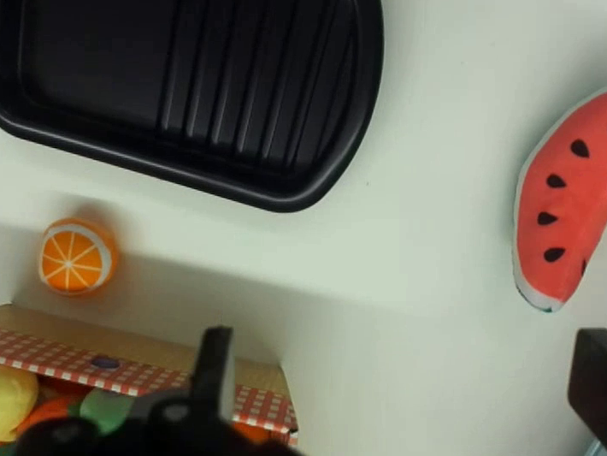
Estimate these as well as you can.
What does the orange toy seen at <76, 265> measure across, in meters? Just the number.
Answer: 0.050
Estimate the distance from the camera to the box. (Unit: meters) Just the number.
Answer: 0.418
